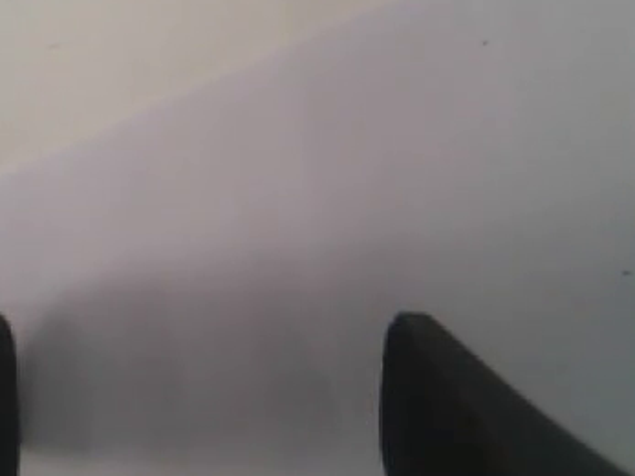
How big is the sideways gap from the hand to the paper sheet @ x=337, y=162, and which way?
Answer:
21 mm right.
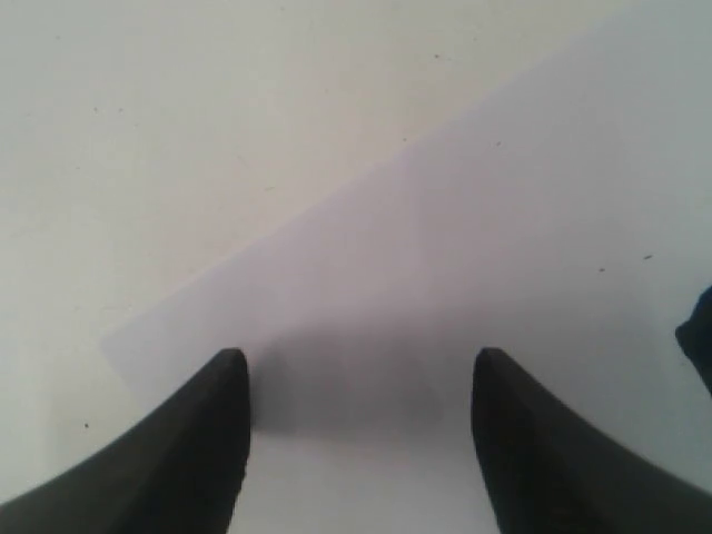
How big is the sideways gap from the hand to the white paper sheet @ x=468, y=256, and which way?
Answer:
27 mm right.
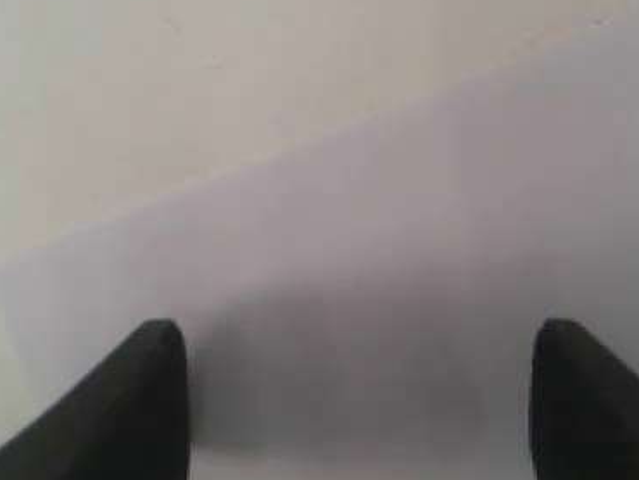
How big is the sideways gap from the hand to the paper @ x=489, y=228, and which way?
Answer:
21 mm right.
